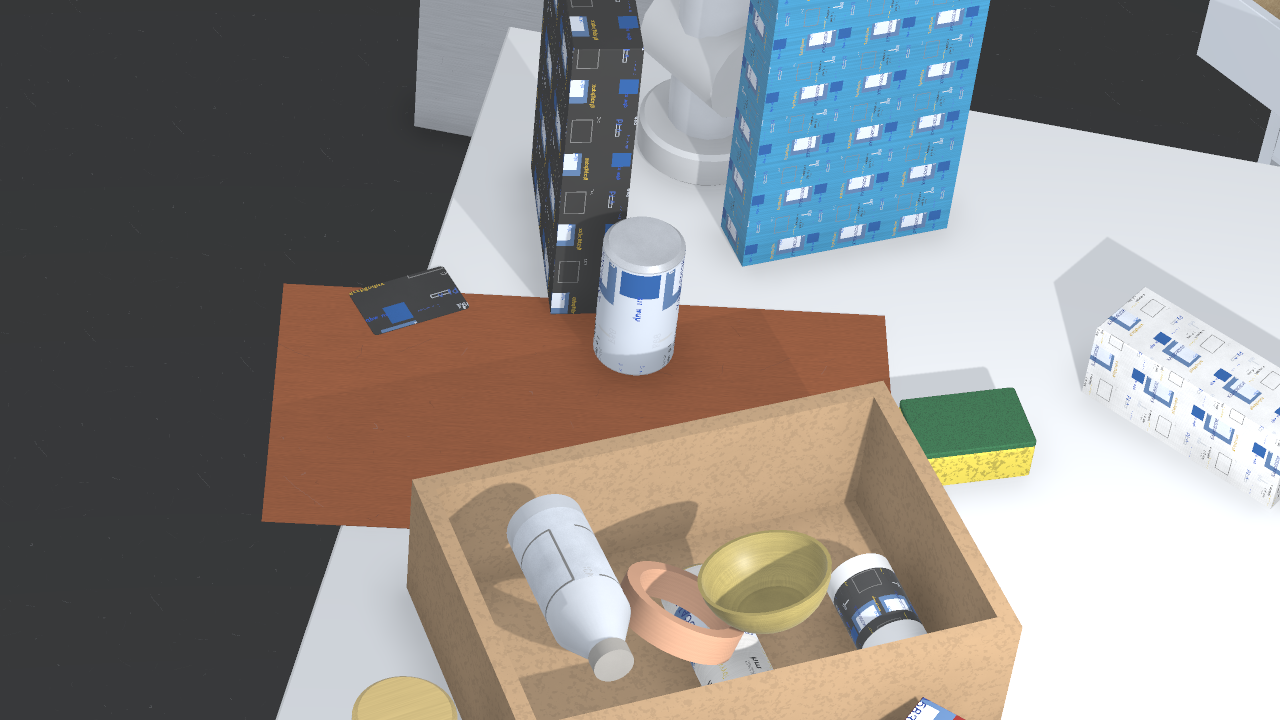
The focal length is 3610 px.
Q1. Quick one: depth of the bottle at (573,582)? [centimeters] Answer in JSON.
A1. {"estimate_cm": 257}

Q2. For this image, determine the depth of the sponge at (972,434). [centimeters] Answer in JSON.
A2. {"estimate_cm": 285}

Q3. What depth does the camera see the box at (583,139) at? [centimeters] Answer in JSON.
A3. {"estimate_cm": 284}

